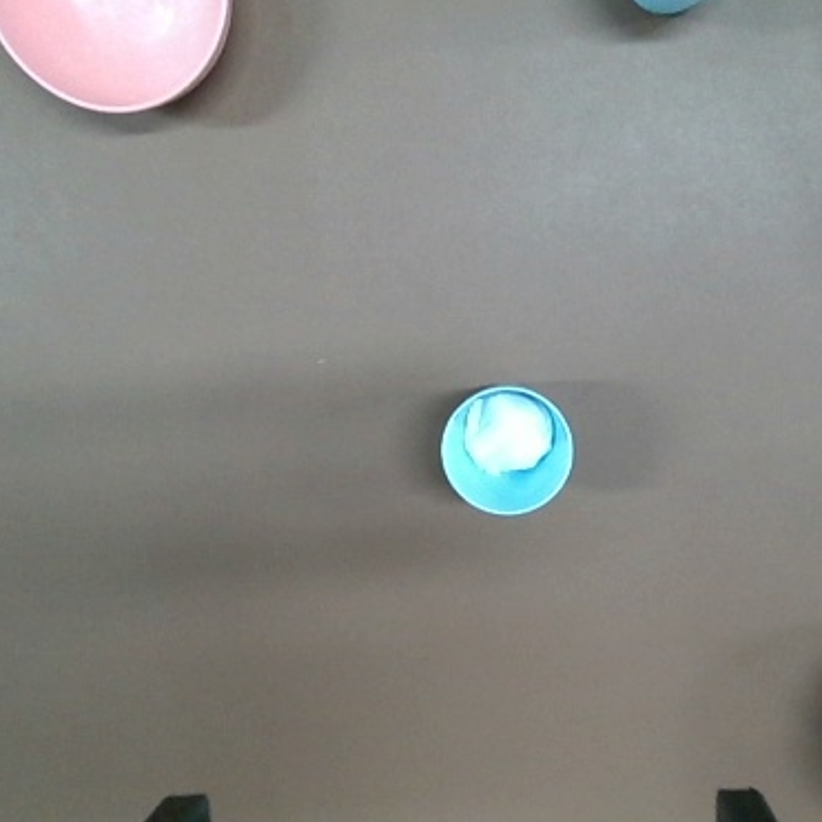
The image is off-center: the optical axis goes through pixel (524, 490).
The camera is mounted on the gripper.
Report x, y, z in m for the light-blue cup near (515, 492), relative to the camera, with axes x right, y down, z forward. [-0.006, 0.001, 0.538]
